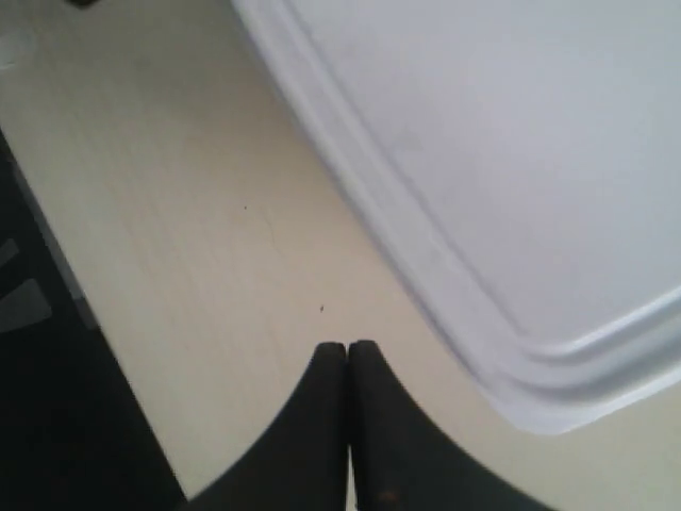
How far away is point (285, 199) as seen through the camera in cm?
21.9

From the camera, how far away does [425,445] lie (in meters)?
0.076

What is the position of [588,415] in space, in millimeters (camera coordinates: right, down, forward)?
(56, 40, 119)

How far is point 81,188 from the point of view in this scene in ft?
0.816

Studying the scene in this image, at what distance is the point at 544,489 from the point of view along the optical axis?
0.588 ft

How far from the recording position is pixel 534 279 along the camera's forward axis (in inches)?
5.24

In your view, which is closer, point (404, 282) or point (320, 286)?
point (404, 282)

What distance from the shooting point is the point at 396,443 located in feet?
0.251

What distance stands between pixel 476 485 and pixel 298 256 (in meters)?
0.155

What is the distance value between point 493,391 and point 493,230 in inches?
1.61

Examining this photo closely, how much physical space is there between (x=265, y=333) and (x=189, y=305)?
0.037m

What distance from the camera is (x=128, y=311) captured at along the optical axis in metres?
0.231

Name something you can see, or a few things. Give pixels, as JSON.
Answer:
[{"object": "container", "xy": [511, 159]}]

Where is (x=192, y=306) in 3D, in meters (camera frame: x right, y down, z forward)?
(-0.062, 0.030, 0.223)

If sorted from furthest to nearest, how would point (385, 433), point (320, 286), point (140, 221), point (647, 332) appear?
1. point (140, 221)
2. point (320, 286)
3. point (647, 332)
4. point (385, 433)

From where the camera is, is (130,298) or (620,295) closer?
(620,295)

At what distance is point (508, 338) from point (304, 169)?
4.67 inches

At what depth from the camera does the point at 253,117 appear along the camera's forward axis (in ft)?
0.753
